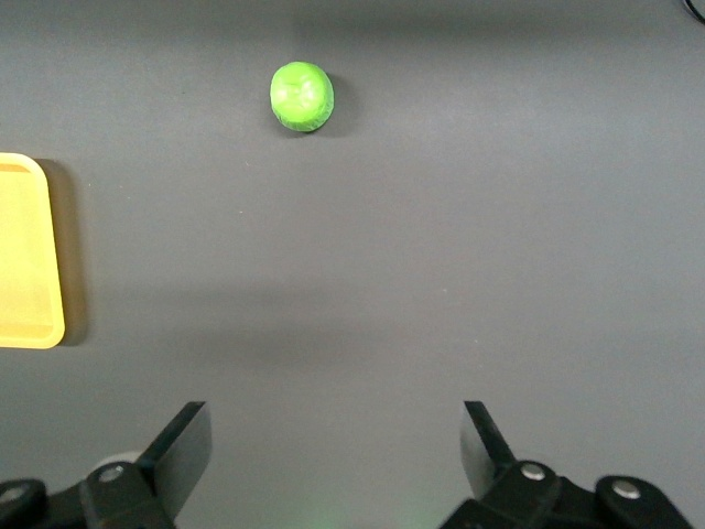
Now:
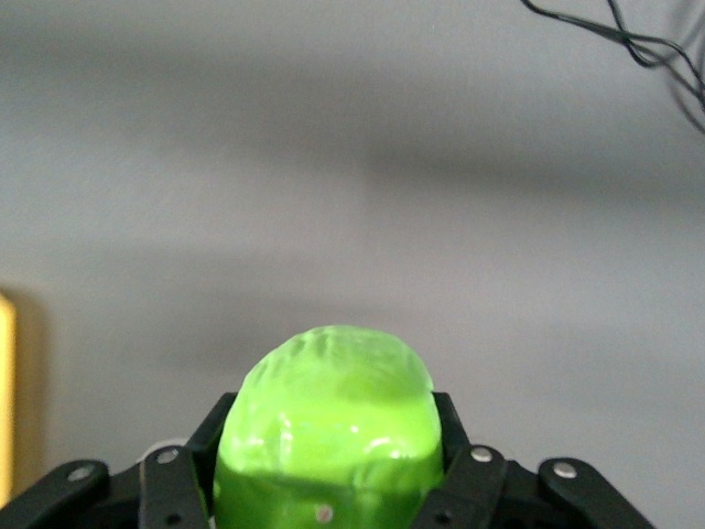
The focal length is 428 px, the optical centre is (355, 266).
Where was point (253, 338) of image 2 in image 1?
[224, 178]
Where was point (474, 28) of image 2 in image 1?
out of view
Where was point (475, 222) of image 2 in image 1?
[374, 68]
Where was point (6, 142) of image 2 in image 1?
[23, 46]
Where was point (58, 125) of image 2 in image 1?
[60, 28]
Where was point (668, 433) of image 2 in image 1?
[535, 218]
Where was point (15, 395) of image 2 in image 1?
[57, 244]
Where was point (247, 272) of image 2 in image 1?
[213, 127]
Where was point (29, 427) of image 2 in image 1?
[70, 267]
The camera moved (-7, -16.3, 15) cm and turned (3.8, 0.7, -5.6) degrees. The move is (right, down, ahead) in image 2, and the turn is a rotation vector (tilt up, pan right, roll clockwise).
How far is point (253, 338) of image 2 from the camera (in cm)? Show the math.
Match in image 1: (224, 178)
Lens distortion: small
With the camera's turn undone = (224, 178) rotated by (-3.8, -0.7, 5.6) degrees = (228, 194)
Disparity in y = 194 − 338 = -144 px
Pixels from centre = 194 − 266 = -72 px
Depth = (focal length × move down − pixels from centre × move ahead) / disparity = (428 × (-16.3) − (-72) × 15) / (-144) = (-6976.4 − (-1080)) / (-144) = -5896.4 / (-144) = 40.9 cm
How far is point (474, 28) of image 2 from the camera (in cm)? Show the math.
Match in image 1: out of view, so can't triangulate
Estimated depth ≈ 36.1 cm
